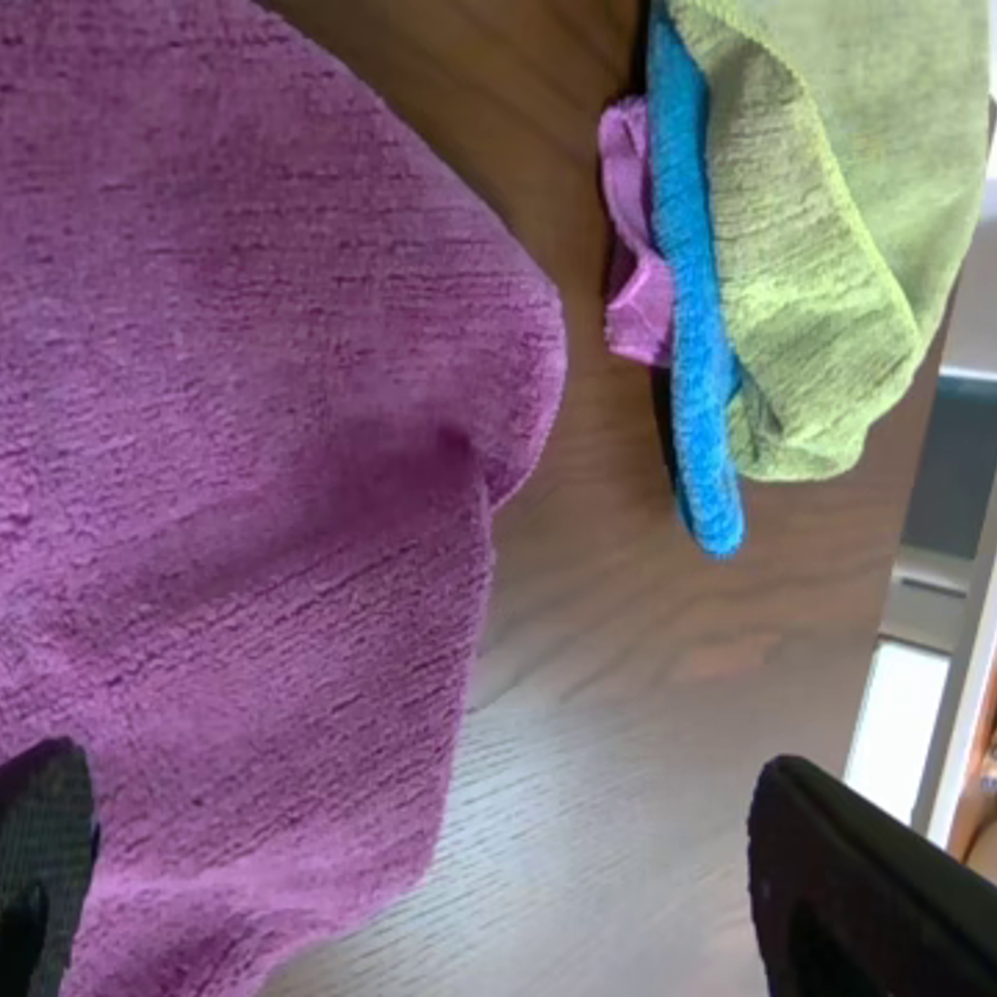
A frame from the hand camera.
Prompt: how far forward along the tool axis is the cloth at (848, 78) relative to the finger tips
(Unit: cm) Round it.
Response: Around 23 cm forward.

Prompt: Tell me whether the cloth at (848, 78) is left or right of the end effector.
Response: From what I can see, right.

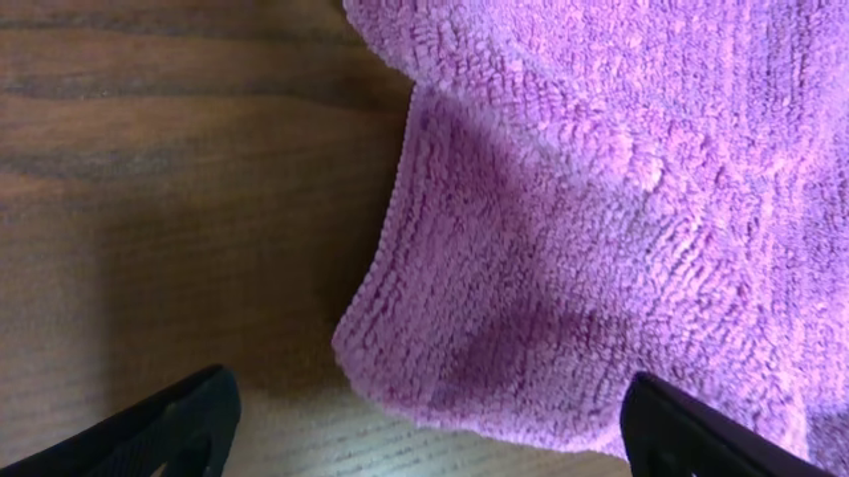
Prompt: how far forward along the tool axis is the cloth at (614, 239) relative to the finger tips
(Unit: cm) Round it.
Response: Around 4 cm forward.

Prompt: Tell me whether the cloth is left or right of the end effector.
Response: From what I can see, right.

